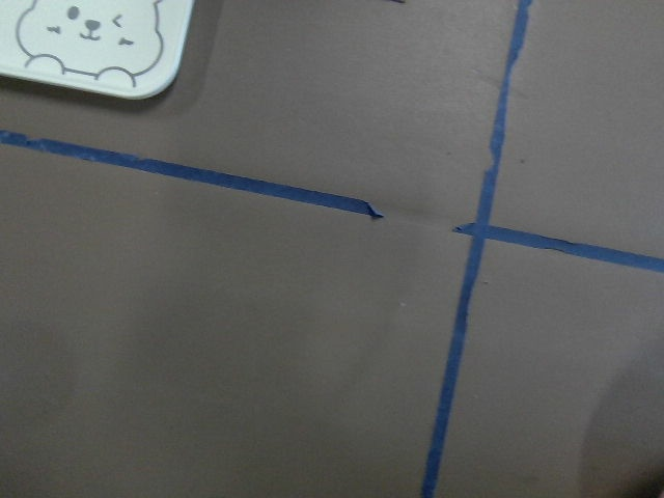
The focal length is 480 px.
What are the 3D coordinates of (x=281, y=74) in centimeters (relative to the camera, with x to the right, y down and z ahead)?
(-3.9, -13.1, 36.4)

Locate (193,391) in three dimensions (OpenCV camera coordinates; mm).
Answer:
(-102, 105, 350)

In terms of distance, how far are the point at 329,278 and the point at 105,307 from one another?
16.6cm

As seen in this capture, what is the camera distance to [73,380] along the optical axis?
0.350 m

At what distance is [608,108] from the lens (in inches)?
14.28

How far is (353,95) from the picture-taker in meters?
0.363

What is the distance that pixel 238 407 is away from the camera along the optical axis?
349 mm

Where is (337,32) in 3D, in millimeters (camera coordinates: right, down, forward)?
(3, -164, 366)

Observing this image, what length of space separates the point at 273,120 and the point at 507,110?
6.97 inches

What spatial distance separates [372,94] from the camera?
36.3 cm

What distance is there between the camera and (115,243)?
14.01 inches

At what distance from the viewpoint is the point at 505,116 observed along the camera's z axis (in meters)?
0.362

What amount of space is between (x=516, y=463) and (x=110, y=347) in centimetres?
30.7

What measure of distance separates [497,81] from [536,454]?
0.278 metres

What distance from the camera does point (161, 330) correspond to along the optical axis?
0.352m

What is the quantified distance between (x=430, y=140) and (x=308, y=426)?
23.0 cm

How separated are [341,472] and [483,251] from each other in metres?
0.192

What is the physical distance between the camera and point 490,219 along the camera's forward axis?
35.7cm
